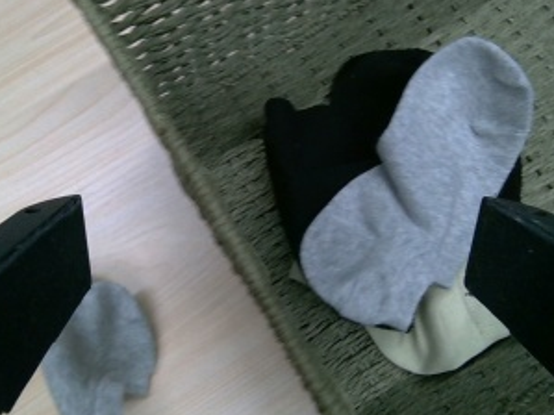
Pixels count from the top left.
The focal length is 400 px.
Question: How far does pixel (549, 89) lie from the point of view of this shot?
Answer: 26.9 centimeters

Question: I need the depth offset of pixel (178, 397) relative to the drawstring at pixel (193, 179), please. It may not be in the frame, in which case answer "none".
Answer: none

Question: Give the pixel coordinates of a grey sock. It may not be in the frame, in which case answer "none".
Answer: (415, 202)

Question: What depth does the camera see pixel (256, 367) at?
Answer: 23.4 centimeters

